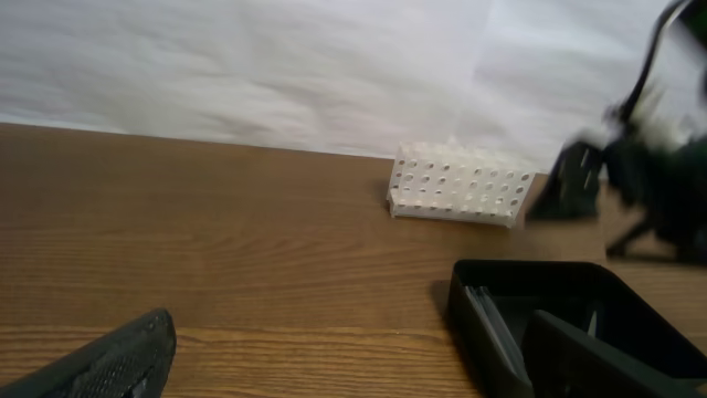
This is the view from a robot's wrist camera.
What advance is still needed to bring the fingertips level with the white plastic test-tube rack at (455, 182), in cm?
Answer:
38.4 cm in the pointing direction.
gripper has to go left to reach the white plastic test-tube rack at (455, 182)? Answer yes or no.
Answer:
no
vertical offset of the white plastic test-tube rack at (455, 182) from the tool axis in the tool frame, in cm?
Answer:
You'd move 12.3 cm down.
